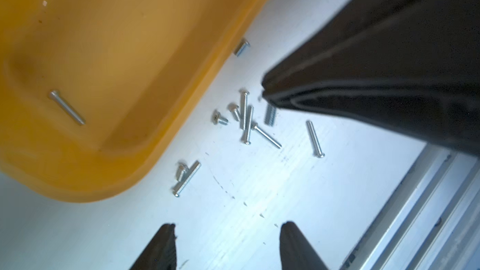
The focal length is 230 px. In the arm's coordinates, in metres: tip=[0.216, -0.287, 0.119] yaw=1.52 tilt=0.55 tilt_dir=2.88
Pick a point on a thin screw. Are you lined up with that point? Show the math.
Thin screw: pixel (320, 154)
Spot straight below the gripper: (215, 171)
Offset right in the picture ≈ 0.097 m
Offset up in the picture ≈ 0.013 m
Picture right, in the arm's axes = (cos(yaw), sin(yaw)) = (cos(1.52), sin(1.52)) = (0.051, 0.999)
Picture up, in the arm's axes = (-sin(yaw), cos(yaw)) = (-0.999, 0.051)
Move = offset right * picture right + offset up * picture up = 0.097 * (0.051, 0.999) + 0.013 * (-0.999, 0.051) = (-0.008, 0.098) m
New position = tip + move = (0.216, -0.287) + (-0.008, 0.098) = (0.208, -0.189) m
Length of the move = sqrt((-0.008)^2 + 0.098^2) = 0.098 m
Lined up (within 0.02 m)? 0.098 >= 0.02, so no
